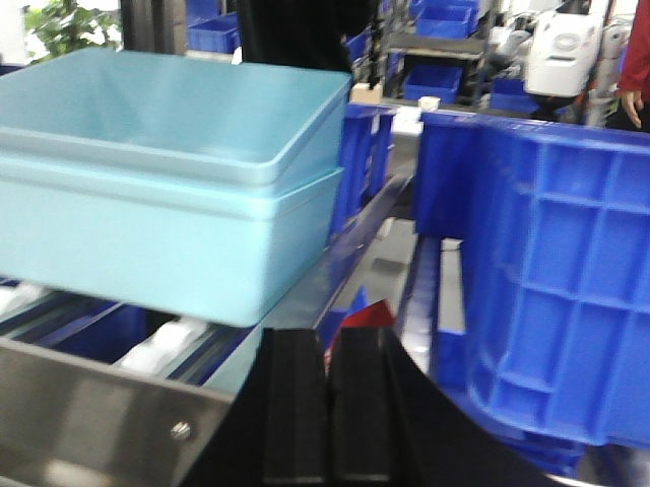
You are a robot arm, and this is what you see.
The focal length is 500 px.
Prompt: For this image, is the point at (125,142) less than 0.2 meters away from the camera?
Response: no

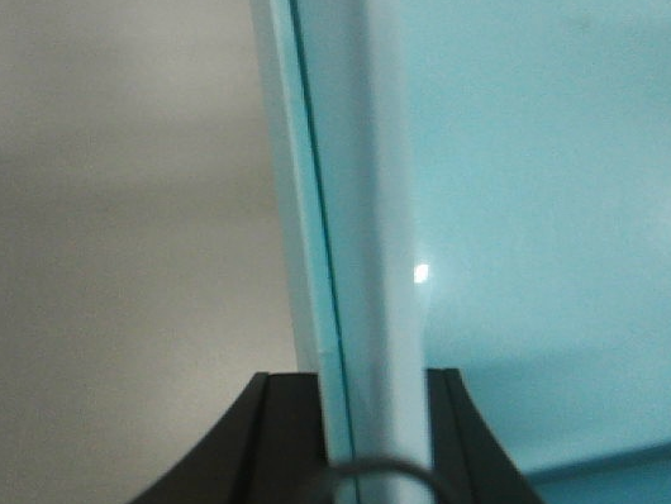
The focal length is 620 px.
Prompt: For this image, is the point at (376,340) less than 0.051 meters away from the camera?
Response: no

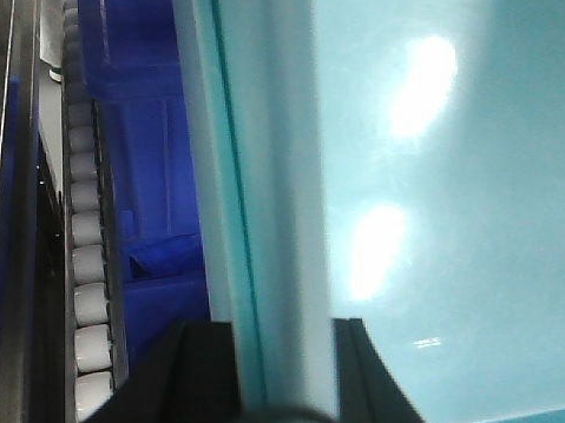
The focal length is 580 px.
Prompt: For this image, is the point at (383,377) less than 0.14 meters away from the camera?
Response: yes

